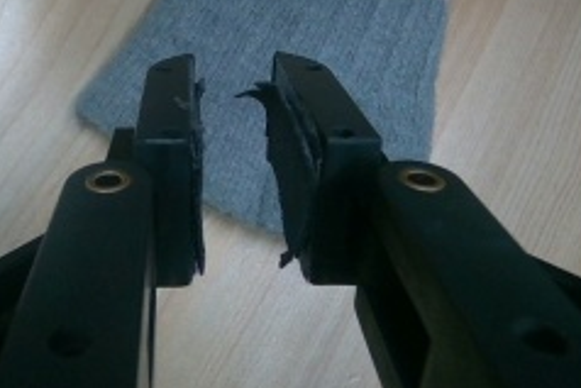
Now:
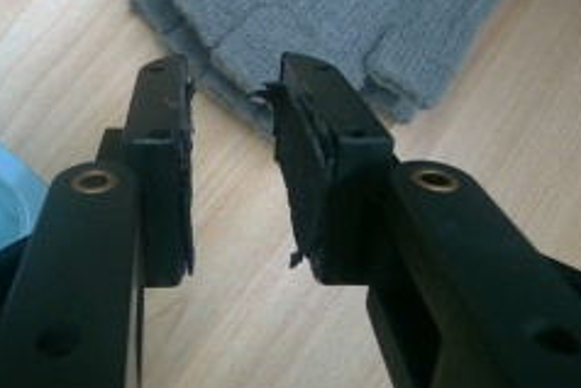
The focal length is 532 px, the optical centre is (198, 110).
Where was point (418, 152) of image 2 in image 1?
hidden
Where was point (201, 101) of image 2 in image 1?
hidden
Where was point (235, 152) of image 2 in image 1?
hidden
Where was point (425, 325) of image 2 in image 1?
on the gripper
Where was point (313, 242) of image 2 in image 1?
on the gripper
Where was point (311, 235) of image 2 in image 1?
on the gripper
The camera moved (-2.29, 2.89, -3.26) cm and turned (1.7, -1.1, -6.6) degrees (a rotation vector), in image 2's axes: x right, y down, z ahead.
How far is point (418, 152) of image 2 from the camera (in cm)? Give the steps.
In image 1: hidden, so can't triangulate
Depth ≈ 21.2 cm
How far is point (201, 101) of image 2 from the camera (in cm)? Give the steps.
In image 1: hidden, so can't triangulate
Depth ≈ 20.4 cm
